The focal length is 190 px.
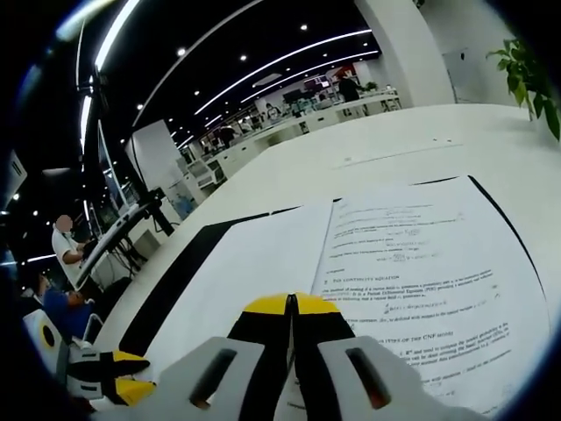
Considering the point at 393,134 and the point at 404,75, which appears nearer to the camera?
the point at 393,134

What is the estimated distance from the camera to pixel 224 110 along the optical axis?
5097 mm

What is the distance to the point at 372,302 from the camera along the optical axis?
0.337 feet

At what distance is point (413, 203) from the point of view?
0.157 metres

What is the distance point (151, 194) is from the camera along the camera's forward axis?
46.0 centimetres

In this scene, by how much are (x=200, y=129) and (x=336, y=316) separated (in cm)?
644.3

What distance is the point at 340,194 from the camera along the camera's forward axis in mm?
252

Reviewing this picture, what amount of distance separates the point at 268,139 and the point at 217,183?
3.776 ft

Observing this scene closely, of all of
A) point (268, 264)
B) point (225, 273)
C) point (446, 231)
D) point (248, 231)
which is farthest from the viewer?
point (248, 231)

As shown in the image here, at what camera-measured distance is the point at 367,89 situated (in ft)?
13.083

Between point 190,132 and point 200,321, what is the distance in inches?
250.83

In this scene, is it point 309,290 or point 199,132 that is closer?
point 309,290

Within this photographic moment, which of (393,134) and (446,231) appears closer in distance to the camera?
(446,231)

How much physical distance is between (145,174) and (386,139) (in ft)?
15.438

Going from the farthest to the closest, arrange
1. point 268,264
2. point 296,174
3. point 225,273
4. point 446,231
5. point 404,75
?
point 404,75, point 296,174, point 225,273, point 268,264, point 446,231

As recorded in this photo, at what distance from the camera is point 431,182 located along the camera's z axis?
0.183m

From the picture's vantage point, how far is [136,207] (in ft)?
1.080

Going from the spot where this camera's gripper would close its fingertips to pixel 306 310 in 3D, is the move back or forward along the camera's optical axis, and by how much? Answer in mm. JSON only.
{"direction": "back", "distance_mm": 43}

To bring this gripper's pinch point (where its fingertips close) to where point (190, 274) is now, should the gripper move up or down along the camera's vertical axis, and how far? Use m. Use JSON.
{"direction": "down", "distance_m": 0.027}

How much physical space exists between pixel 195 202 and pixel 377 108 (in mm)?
4786

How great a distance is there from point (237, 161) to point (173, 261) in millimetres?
2434

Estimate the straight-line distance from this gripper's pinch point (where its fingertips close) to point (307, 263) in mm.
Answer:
42

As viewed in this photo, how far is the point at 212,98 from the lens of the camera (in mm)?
4406

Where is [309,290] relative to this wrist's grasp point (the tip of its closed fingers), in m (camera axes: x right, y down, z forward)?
(0.013, -0.004, 0.009)

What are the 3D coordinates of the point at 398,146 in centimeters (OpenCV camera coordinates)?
(22.8, -14.3, 31.3)

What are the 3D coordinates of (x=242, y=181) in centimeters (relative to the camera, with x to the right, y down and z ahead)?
(-14.3, -10.6, 56.9)

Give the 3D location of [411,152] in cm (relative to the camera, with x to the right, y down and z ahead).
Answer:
(22.5, -11.5, 26.9)
